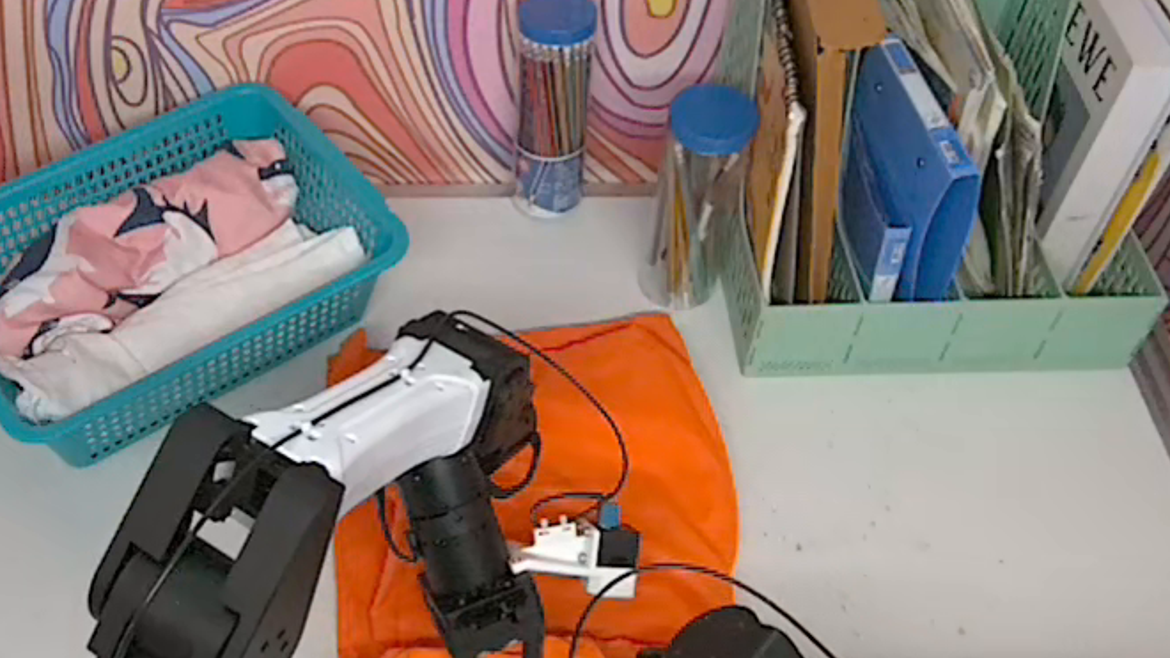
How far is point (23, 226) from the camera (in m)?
1.105
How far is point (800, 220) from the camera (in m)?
0.972
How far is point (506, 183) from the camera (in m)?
1.246
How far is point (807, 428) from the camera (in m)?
1.045
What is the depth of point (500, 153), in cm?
124.0
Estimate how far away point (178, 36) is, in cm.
113.9
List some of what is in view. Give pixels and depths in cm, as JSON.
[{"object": "teal plastic basket", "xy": [135, 284], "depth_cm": 111.0}, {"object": "green desk organizer", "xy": [958, 190], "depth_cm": 93.5}, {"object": "blue folder", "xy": [910, 164], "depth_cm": 97.5}, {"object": "tall clear tube blue lid", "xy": [553, 27], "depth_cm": 109.3}, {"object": "short clear tube blue lid", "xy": [709, 261], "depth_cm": 112.0}, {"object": "pink white folded clothes", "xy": [226, 233], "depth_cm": 113.9}]
